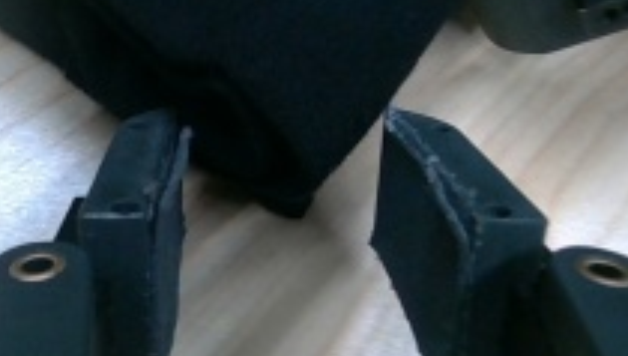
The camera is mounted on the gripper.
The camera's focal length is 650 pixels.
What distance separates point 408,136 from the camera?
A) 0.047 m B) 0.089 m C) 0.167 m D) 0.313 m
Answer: B)
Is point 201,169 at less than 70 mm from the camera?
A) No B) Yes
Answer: A)
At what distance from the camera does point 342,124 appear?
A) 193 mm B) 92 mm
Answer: B)
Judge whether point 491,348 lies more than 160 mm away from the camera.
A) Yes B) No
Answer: B)
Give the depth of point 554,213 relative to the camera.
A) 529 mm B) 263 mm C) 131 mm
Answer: C)
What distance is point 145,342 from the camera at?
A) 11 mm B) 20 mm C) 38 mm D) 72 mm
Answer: D)
